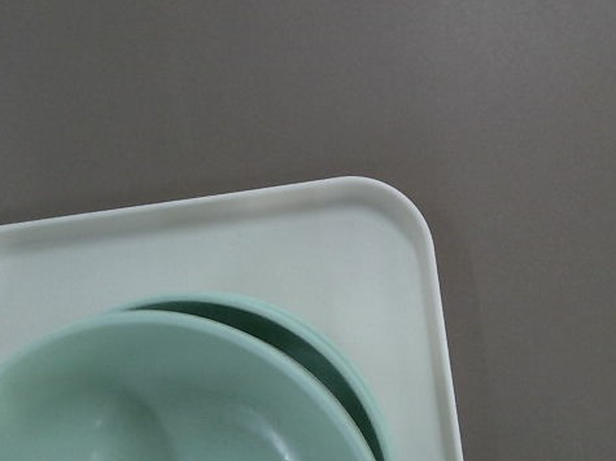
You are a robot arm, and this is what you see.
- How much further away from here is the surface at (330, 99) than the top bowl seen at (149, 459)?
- about 4.4 centimetres
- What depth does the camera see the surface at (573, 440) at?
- about 23.9 centimetres
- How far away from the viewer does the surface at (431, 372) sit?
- about 24.7 centimetres
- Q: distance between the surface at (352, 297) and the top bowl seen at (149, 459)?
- about 10.0 centimetres
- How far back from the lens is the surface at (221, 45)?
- about 27.5 centimetres
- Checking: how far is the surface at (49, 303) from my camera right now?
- about 27.4 centimetres
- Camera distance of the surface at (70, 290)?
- about 27.4 centimetres
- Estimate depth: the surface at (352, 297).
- about 25.4 centimetres
